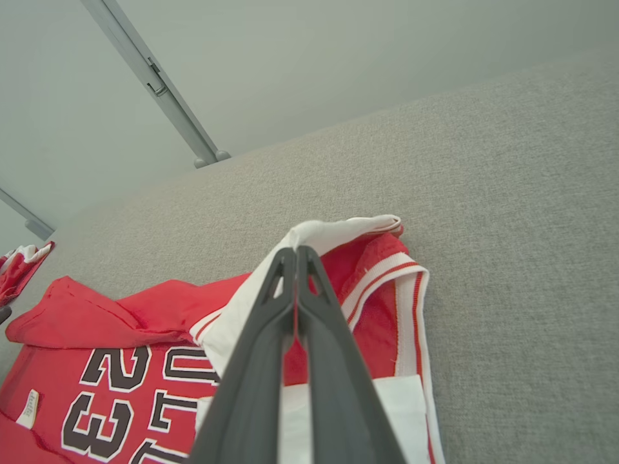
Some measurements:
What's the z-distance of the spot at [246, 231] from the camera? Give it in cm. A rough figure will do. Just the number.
29

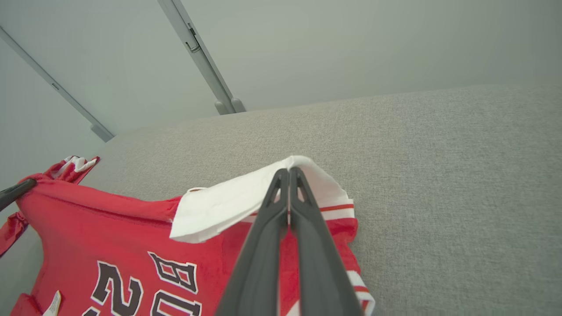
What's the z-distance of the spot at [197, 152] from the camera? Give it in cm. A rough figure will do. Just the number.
35

